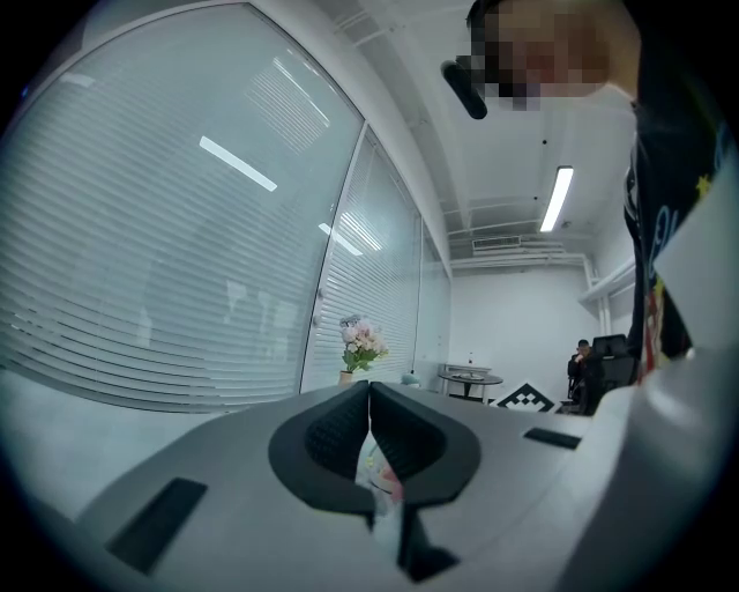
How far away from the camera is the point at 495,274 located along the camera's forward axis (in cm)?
308.9

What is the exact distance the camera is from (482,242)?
301.1 cm

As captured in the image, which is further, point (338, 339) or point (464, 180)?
point (464, 180)

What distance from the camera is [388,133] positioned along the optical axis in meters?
1.129

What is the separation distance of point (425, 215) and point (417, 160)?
72.2 centimetres

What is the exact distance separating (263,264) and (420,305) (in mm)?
1392

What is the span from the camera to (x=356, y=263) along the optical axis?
779 millimetres

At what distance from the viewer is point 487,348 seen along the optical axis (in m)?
2.769

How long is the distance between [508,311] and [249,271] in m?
3.808

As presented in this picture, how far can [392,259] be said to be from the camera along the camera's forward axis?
109.5 cm

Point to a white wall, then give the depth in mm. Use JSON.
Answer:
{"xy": [521, 311], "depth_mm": 2670}

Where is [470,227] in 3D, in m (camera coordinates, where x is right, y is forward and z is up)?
(1.899, 2.895, 1.257)

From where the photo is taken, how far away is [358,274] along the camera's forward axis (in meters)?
0.795

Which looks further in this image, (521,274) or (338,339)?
(521,274)

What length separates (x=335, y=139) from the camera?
2.153 ft

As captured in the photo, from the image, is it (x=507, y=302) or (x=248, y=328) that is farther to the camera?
(x=507, y=302)

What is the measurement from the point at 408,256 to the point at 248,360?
1242mm

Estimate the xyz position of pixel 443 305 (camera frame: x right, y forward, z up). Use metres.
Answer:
(1.177, 2.625, -0.187)
